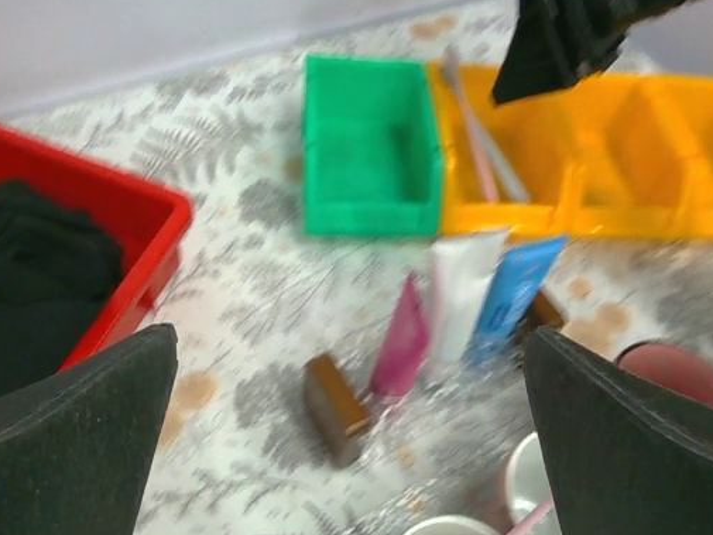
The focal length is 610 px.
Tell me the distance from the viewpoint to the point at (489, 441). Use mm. 470 mm
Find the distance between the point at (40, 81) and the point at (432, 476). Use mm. 538 mm
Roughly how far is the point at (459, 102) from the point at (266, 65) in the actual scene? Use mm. 241 mm
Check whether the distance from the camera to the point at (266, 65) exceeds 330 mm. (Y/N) Y
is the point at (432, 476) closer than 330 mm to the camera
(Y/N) N
